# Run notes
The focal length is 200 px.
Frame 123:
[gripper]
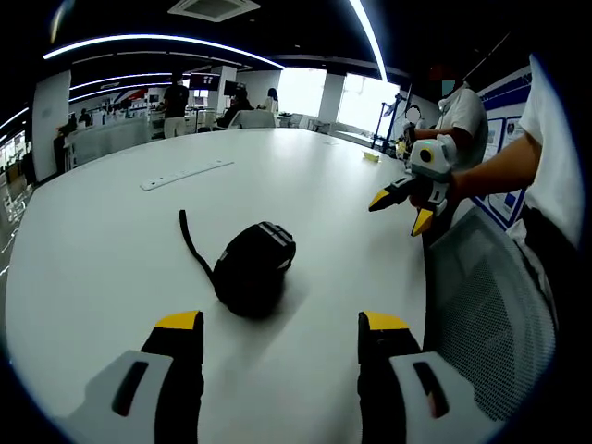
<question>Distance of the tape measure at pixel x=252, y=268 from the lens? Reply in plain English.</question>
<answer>About 15.9 centimetres from the camera.</answer>
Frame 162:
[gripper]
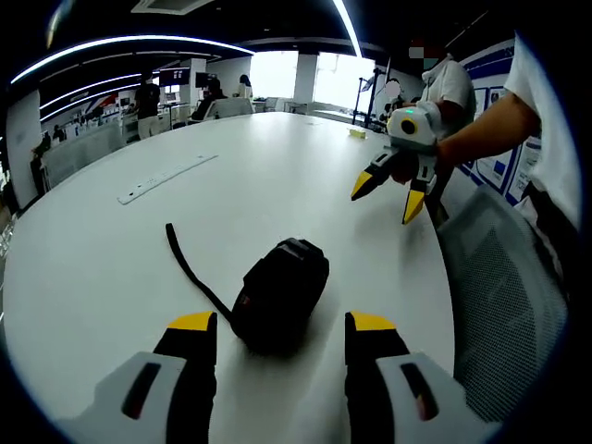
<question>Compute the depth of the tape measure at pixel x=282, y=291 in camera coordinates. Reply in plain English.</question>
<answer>About 11.3 centimetres from the camera.</answer>
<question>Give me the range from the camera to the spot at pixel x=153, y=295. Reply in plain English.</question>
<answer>The spot at pixel x=153, y=295 sits about 16.4 centimetres away.</answer>
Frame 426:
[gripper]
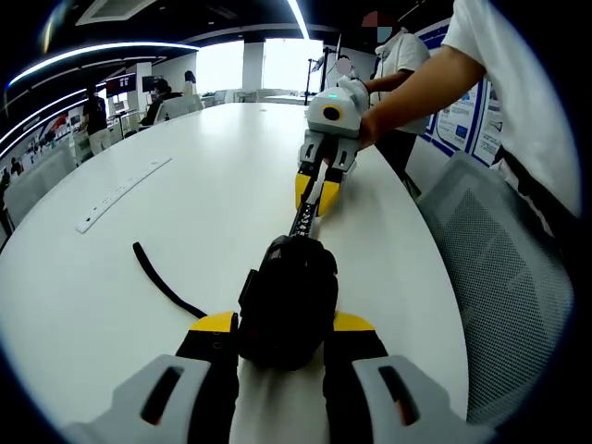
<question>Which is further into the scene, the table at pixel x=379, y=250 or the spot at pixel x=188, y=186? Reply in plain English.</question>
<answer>I think the spot at pixel x=188, y=186.</answer>
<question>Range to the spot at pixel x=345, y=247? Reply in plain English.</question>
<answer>Depth: 23.1 centimetres.</answer>
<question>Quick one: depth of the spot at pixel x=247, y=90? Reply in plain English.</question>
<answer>I'd say 453.9 centimetres.</answer>
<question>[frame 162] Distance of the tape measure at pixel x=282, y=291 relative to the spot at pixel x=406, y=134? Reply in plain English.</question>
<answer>I get 28.0 centimetres.</answer>
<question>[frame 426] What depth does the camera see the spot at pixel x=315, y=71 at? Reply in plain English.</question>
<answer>Somewhere near 239.7 centimetres.</answer>
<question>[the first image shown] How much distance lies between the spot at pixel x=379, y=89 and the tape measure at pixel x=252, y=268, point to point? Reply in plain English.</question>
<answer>Straight line: 619.6 centimetres.</answer>
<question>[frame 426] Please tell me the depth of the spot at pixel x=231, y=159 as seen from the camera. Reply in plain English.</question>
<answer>Approximately 41.6 centimetres.</answer>
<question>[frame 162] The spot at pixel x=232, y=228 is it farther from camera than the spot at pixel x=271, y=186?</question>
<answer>No</answer>
